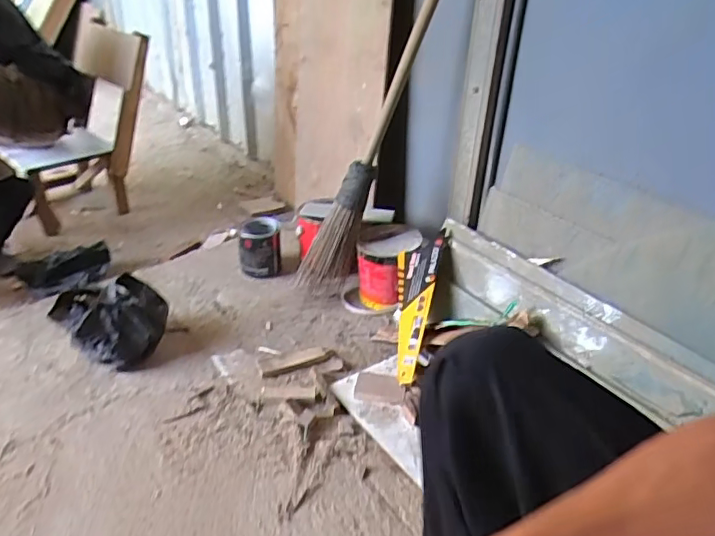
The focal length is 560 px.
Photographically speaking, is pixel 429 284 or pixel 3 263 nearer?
pixel 429 284

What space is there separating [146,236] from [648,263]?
4.555 feet

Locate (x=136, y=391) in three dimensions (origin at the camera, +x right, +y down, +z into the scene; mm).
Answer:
(-433, 242, 1094)

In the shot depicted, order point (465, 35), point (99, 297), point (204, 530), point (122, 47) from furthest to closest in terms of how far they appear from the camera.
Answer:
1. point (122, 47)
2. point (465, 35)
3. point (99, 297)
4. point (204, 530)

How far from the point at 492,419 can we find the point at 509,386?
34 millimetres

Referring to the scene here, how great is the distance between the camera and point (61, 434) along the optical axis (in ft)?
3.288

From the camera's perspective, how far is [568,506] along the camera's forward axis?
346 mm

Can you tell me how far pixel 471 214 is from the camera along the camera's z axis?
4.138ft

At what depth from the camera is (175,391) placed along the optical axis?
108.5 centimetres

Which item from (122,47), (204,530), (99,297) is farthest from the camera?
(122,47)

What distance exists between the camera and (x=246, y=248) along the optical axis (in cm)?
139.3

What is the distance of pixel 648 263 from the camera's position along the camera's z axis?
93.1 centimetres

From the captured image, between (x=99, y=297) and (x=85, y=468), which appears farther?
(x=99, y=297)

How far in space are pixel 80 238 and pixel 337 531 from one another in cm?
127.6

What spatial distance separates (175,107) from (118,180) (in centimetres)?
101.2

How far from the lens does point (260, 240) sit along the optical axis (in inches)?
54.90

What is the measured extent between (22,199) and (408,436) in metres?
1.261

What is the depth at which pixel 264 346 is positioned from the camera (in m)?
1.205

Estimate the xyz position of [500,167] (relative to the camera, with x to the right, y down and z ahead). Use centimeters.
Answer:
(31.2, -21.8, 122.4)

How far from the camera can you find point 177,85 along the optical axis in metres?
2.544

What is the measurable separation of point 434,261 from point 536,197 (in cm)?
25.2

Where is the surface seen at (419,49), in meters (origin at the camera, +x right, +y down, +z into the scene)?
(0.135, -0.473, 1.229)

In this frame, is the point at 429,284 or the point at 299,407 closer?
the point at 299,407
